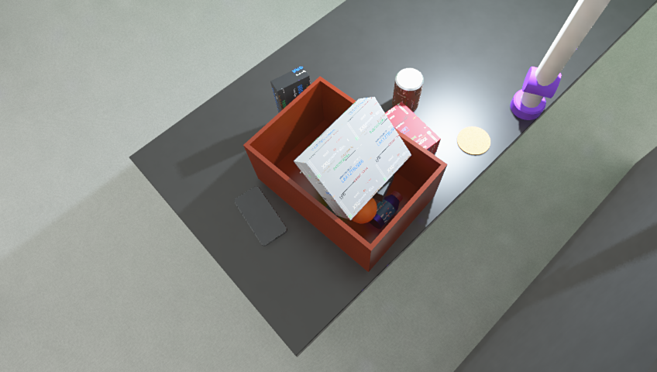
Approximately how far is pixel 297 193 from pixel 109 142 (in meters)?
1.736

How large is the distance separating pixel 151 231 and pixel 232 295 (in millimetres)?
520

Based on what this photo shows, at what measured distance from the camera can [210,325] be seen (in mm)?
1831

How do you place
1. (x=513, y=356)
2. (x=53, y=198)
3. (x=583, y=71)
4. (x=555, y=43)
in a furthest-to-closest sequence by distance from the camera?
1. (x=53, y=198)
2. (x=583, y=71)
3. (x=513, y=356)
4. (x=555, y=43)

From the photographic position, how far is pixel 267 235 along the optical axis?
1.051m

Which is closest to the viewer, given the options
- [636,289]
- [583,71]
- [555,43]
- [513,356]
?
[636,289]

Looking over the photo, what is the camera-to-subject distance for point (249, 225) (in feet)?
3.503

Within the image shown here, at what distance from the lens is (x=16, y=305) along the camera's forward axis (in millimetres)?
1912

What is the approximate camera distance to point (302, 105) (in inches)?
41.60

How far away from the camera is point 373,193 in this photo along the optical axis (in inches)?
36.22

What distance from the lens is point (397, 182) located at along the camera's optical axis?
110.2cm

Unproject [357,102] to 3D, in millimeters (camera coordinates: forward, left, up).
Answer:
(928, -63, 181)

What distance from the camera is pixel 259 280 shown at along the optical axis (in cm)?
101.3

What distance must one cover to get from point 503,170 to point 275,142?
1.411m

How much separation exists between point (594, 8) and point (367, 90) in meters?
0.581

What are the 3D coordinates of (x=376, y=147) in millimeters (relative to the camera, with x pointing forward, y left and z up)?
(910, -103, 82)

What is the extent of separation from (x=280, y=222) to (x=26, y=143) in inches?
77.43

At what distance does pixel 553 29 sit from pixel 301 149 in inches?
33.83

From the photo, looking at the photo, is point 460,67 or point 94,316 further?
point 94,316

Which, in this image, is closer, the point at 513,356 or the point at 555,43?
the point at 555,43

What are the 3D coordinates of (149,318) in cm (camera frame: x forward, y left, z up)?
(185.6, 78.0, -57.8)

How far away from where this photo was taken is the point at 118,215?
2.080 m
